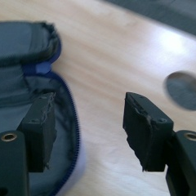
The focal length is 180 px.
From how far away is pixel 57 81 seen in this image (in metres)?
0.154

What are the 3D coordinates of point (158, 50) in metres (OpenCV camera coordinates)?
(0.074, -0.058, 0.230)

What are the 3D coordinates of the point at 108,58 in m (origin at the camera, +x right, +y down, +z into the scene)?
(0.011, -0.047, 0.213)

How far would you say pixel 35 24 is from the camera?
7.40 inches

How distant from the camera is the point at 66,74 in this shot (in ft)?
0.640

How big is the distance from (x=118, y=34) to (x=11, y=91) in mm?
151

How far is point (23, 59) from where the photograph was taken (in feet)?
0.458

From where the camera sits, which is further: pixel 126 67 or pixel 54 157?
pixel 126 67

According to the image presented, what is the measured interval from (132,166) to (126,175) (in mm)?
10

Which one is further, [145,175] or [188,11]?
[188,11]

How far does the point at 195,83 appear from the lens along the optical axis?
0.221 meters

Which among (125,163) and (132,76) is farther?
(132,76)

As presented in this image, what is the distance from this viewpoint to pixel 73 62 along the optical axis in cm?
20.3

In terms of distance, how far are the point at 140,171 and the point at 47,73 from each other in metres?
0.119

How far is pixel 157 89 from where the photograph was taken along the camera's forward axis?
20.5 centimetres

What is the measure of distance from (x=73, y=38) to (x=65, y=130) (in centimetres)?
12.1

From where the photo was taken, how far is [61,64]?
0.200 meters
